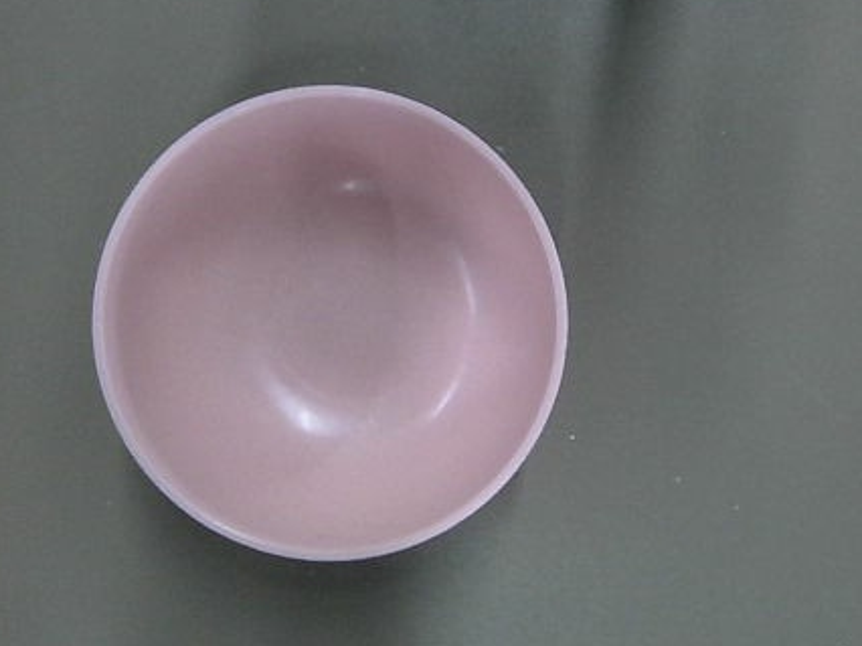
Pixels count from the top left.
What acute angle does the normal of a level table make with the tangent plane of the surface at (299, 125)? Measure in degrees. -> roughly 31°
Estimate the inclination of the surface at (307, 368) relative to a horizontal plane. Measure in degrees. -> roughly 8°
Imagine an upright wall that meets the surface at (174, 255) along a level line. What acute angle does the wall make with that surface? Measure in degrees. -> roughly 32°
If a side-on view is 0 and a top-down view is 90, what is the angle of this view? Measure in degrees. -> roughly 87°
